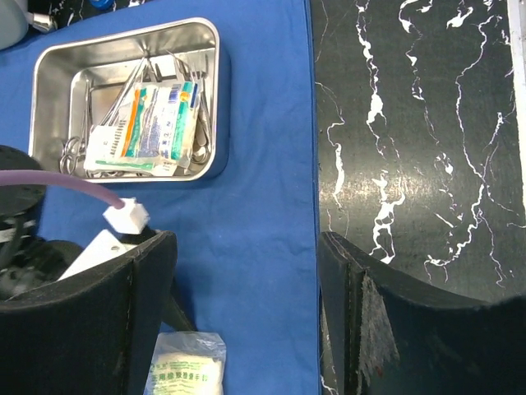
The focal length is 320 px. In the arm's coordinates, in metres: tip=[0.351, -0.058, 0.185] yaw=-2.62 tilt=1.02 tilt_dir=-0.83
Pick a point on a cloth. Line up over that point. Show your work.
Cloth: at (243, 224)
Spot straight below the gripper: (308, 234)
Offset right in the image ≈ -0.066 m
Offset up in the image ≈ 0.010 m
Image right, in the arm's axes = (cos(yaw), sin(yaw)) = (cos(-2.62), sin(-2.62)) = (-0.867, -0.498)
Image up, in the arm's axes = (-sin(yaw), cos(yaw)) = (0.498, -0.867)
Move = offset right × image right + offset up × image up = -0.066 × (-0.867, -0.498) + 0.010 × (0.498, -0.867) = (0.062, 0.024) m
New position = tip + move = (0.351, -0.058) + (0.062, 0.024) = (0.413, -0.034) m
Length of the move = √(0.062² + 0.024²) = 0.066 m
Already lined up (within 0.02 m)? 0.066 ≥ 0.02, so no
